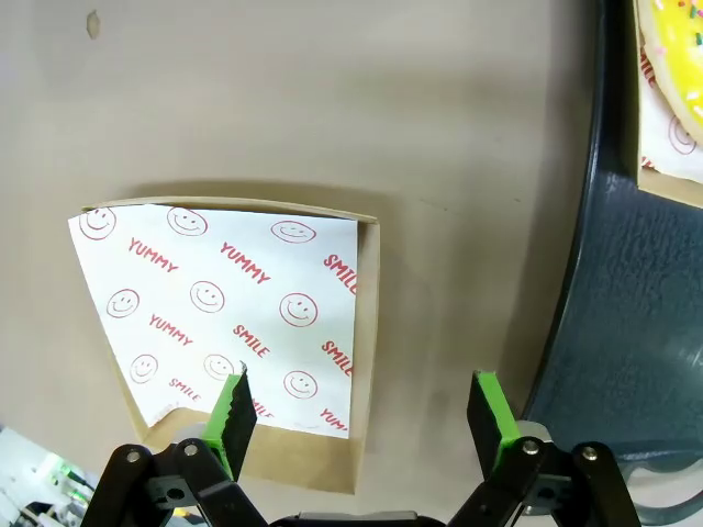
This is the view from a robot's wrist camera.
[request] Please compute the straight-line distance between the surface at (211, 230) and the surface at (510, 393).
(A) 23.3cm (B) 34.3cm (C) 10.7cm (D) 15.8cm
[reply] (D) 15.8cm
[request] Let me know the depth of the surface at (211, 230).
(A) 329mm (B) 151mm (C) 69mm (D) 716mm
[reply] (B) 151mm
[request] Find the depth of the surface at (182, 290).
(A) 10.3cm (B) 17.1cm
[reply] (B) 17.1cm
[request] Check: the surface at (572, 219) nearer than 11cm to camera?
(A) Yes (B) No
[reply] (B) No
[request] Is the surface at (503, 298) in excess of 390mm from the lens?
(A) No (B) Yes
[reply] (A) No
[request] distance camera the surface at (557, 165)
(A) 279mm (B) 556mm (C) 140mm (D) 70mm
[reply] (C) 140mm
